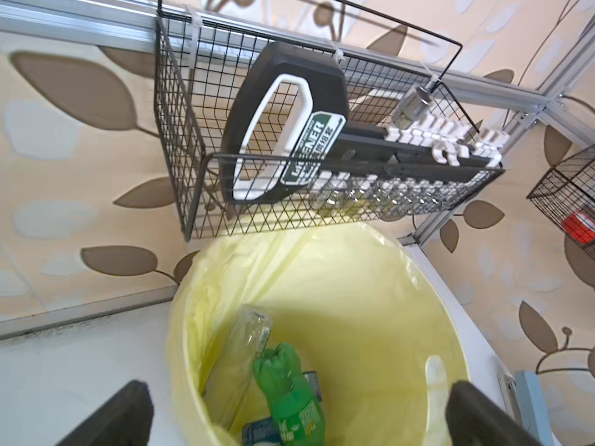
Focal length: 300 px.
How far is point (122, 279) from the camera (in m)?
0.497
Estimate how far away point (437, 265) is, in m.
0.894
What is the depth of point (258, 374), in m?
0.413
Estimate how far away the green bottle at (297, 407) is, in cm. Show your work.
Real span ≈ 5.9 cm
Endpoints: (273, 418), (316, 399)
Span in the image = √((316 − 273)² + (418 − 399)²) = 47 px
Depth = focal length × real span ÷ span in the image = 300 × 5.9 ÷ 47 = 37.7 cm
